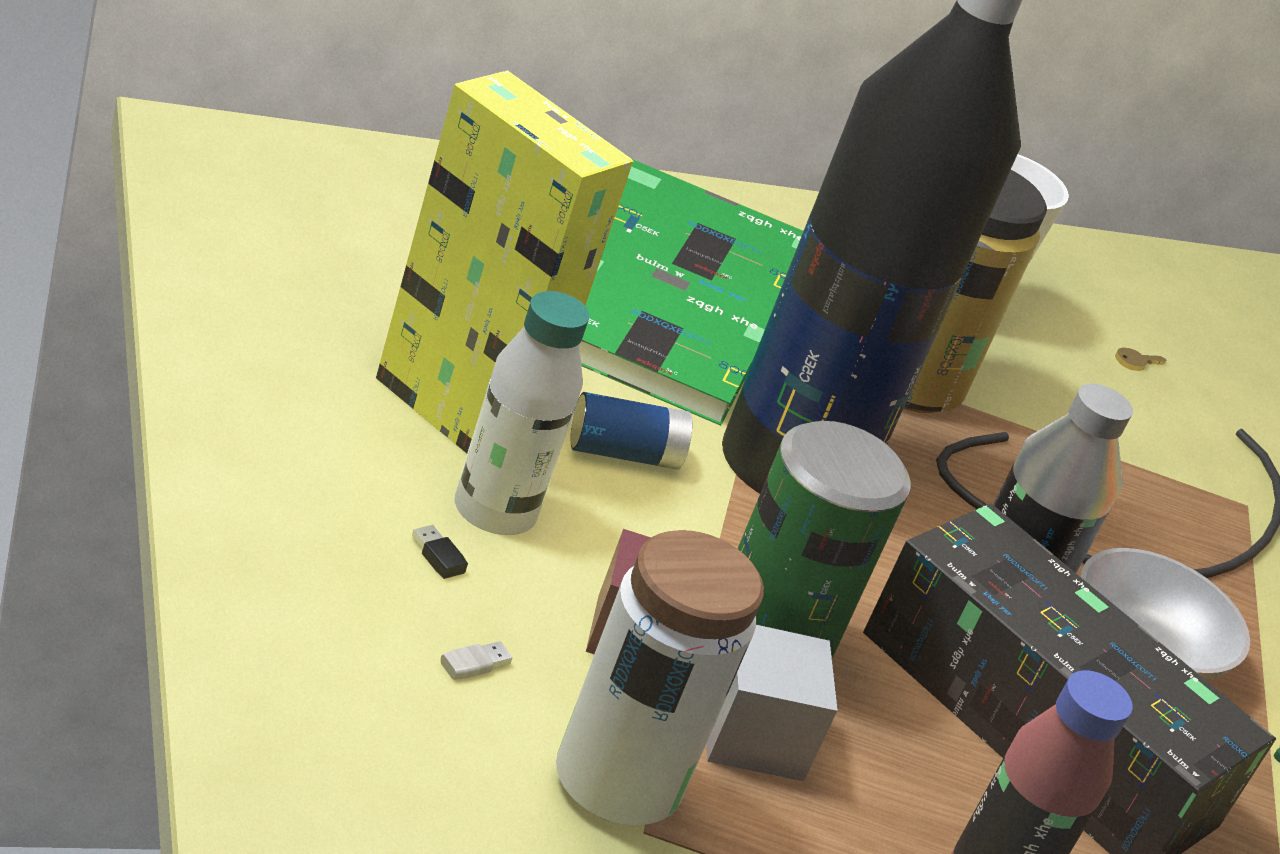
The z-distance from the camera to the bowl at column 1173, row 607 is 1.21 metres.
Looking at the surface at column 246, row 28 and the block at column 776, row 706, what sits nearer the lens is the block at column 776, row 706.
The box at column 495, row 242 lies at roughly 1.10 metres from the camera.
